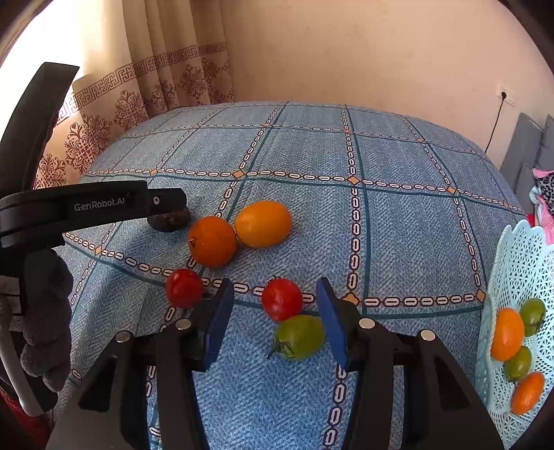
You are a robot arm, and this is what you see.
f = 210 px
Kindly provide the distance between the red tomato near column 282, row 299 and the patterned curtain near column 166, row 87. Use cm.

About 71.3 cm.

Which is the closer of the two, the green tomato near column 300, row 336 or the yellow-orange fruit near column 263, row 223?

The green tomato.

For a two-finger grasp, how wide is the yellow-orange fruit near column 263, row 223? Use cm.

About 4.4 cm.

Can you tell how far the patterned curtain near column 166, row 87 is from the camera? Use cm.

About 50.1 cm.

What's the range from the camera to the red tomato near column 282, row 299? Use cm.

About 12.0 cm.

